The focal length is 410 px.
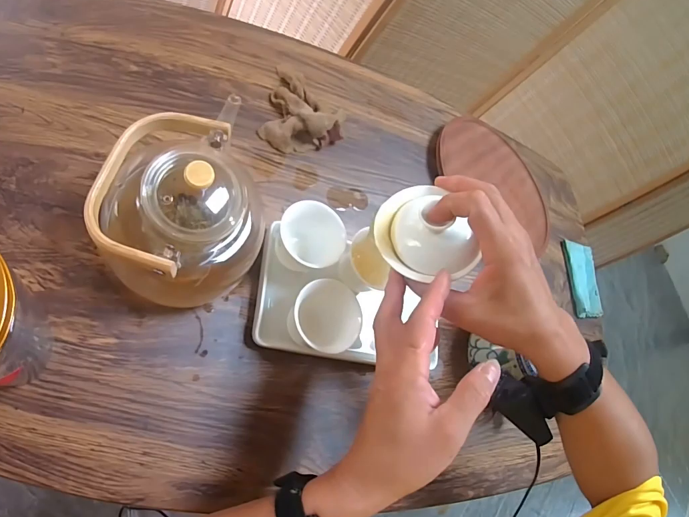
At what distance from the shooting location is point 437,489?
15.98 inches

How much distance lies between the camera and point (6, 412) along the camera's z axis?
23.5cm

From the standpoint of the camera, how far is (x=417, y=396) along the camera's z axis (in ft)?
0.794

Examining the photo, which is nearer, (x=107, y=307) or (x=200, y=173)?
(x=200, y=173)

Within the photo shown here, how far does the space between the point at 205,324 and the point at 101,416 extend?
0.127 metres

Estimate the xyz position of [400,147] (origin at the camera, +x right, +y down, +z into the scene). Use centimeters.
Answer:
(8.1, -15.3, 55.8)

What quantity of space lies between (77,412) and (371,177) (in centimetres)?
41.7

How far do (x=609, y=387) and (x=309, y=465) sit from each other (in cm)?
28.0

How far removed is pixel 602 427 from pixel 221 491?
1.086 ft

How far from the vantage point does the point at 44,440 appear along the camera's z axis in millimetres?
246

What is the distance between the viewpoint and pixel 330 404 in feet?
1.259

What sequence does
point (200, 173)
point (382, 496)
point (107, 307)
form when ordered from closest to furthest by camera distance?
point (382, 496), point (200, 173), point (107, 307)

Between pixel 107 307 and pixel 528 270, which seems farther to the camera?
pixel 107 307

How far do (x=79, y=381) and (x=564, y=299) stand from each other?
2.297 ft

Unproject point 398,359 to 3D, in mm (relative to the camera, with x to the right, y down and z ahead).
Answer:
(36, 65, 261)

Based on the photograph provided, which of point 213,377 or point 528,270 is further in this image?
point 213,377

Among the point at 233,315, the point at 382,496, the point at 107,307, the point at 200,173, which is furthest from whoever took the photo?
the point at 233,315

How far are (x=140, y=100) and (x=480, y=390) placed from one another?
0.429 meters

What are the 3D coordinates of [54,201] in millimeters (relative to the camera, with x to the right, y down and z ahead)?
(-269, -55, 313)

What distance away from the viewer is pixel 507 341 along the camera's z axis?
283mm

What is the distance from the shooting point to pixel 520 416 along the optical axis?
29.9 cm

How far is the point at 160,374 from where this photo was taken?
1.034 feet

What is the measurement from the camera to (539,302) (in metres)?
0.283
